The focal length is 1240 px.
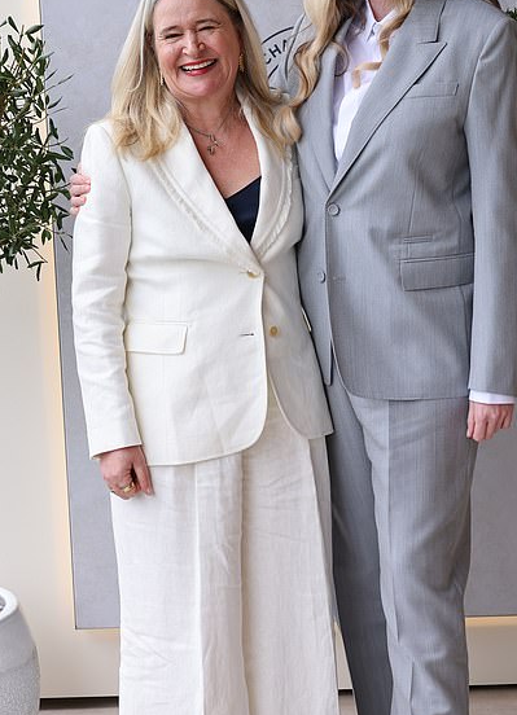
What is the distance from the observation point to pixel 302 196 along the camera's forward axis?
2536 mm

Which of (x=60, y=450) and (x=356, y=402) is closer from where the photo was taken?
(x=356, y=402)

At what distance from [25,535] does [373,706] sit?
3.78 feet

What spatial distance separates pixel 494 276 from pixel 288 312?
0.41 metres

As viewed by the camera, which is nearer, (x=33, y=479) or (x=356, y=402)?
(x=356, y=402)

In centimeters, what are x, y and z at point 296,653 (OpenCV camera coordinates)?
(8, 61, 255)

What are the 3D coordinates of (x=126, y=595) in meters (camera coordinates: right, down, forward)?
(-0.27, 0.48, 2.50)

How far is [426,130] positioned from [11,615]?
152 centimetres

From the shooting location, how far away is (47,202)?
2.82 meters

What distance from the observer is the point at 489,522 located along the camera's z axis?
11.0 feet

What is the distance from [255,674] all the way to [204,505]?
1.29 ft

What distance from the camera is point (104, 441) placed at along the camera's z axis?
7.89 feet

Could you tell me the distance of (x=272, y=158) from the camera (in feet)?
8.09

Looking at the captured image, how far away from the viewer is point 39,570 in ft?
11.3

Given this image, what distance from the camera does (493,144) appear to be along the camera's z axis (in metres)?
2.34

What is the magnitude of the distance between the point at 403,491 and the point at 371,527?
226 millimetres

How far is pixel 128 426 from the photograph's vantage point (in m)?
2.40

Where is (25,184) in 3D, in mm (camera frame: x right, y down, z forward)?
(-518, -384, 2793)

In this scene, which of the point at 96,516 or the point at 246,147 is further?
the point at 96,516

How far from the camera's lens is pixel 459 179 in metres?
2.43

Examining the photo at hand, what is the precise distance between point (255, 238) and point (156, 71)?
380mm
